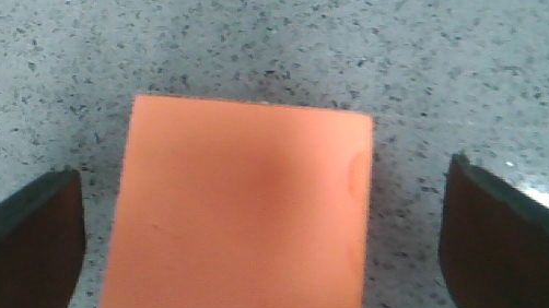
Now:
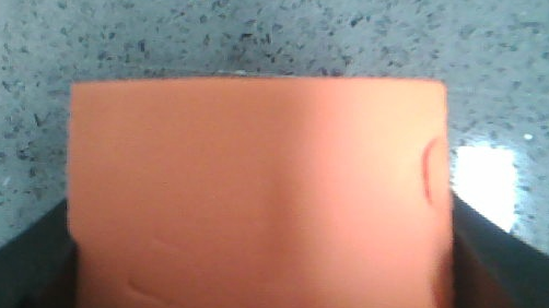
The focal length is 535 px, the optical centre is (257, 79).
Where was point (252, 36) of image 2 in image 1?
[274, 73]
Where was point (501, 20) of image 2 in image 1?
[485, 63]
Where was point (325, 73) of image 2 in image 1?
[335, 105]
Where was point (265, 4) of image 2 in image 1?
[286, 47]
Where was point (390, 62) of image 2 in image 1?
[391, 97]
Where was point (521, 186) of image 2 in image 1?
hidden
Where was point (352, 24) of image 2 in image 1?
[358, 65]
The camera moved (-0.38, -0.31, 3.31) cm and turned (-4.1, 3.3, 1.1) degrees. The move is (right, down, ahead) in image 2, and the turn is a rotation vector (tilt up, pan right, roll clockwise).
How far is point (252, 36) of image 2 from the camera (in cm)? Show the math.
In image 1: (274, 73)
Lens distortion: small
Without the rotation = (274, 73) rotated by (4.1, -3.3, -1.1) degrees = (243, 35)
Parallax in x = 243 - 252 = -9 px, too small to triangulate
Estimated depth ≈ 16.4 cm
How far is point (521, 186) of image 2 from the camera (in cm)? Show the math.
In image 1: hidden, so can't triangulate
Estimated depth ≈ 14.7 cm
